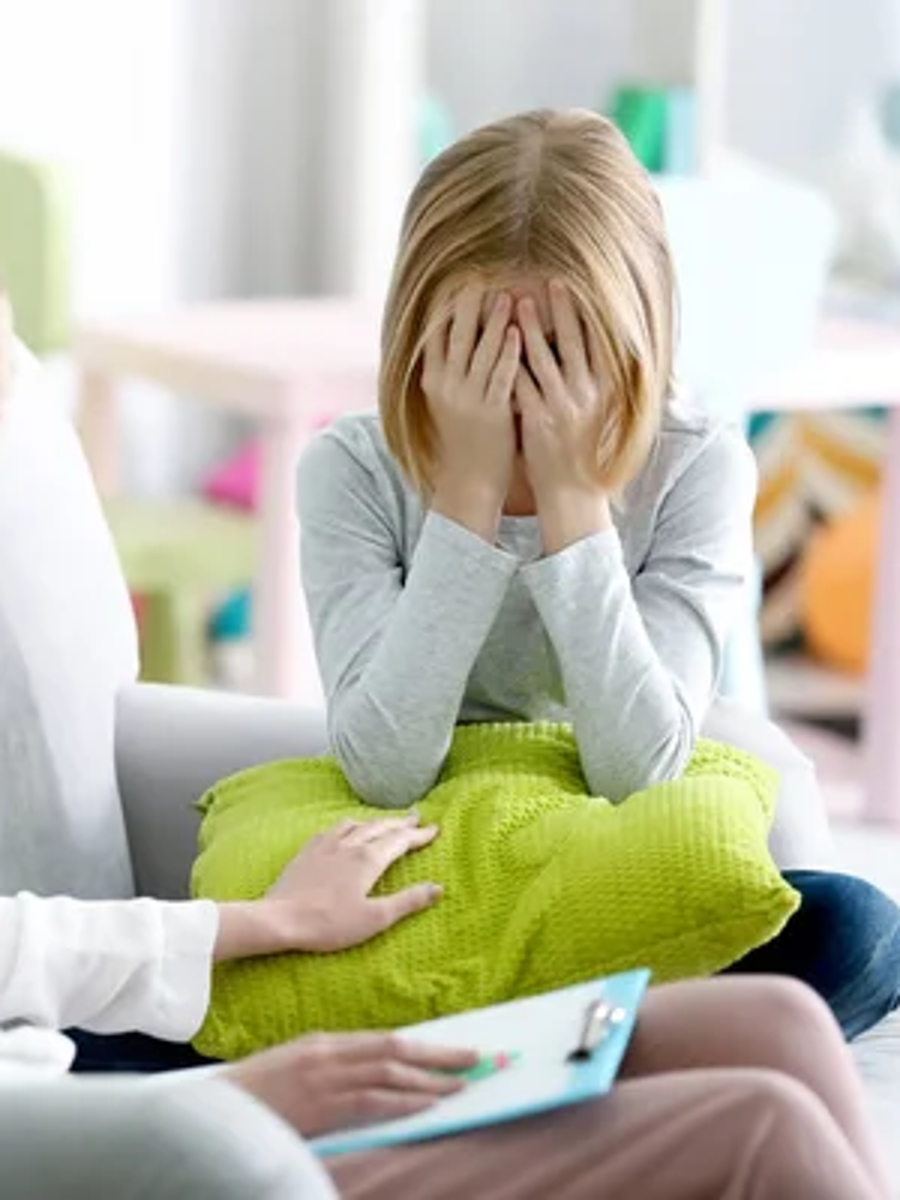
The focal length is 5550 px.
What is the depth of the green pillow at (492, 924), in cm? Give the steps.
Opposite edges: (191, 894), (778, 788)
True size: about 37.0 cm
Size in pixels = sqrt((778 - 191)^2 + (894 - 788)^2) = 596 px
Depth = focal length * true size / size in pixels = 5550 * 37.0 / 596 = 344.5 cm
